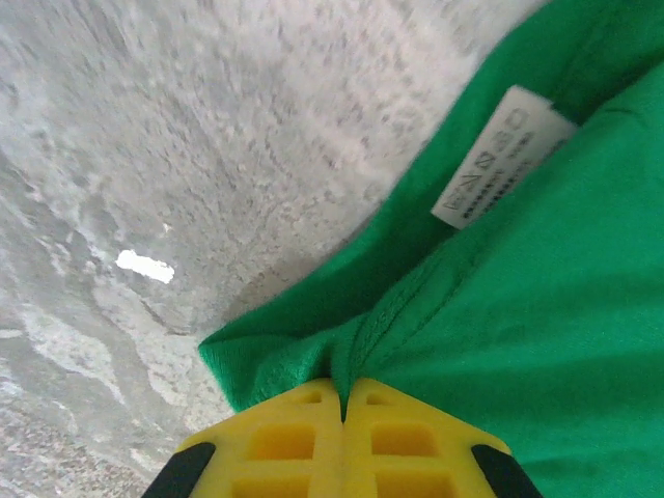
Q: Camera-to-white label at (500, 156) range? [centimetres]
A: 9.4
Q: How far do you reckon the white label at (500, 156) is from point (587, 214)? [centimetres]
A: 2.6
Q: From this vantage point, how far off is point (522, 126)? [centimetres]
A: 9.2
Q: From the camera, how far is point (247, 134)? [centimetres]
A: 8.6
